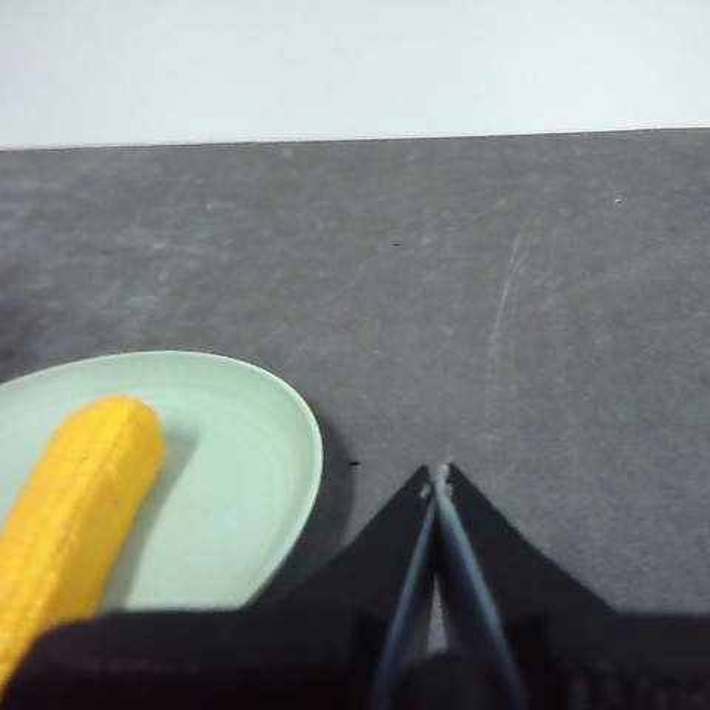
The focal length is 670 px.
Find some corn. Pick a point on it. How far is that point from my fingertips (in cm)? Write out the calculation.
Where the fingertips would meet: pixel (437, 481), depth ≈ 13.4 cm
Corn: pixel (64, 525), depth ≈ 23.3 cm
Ahead = object depth - fingertip depth = 23.3 - 13.4 = 9.9 cm
Right of the fingertips ≈ -13.0 cm
Down from the fingertips ≈ 3.4 cm
Total distance = √(ahead² + right² + down²) = √(9.9² + (-13.0)² + 3.4²) = 16.7 cm
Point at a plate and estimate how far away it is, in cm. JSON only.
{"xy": [249, 459], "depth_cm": 30.9}
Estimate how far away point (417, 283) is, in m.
0.457
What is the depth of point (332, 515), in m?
0.285
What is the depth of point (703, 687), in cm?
5.2
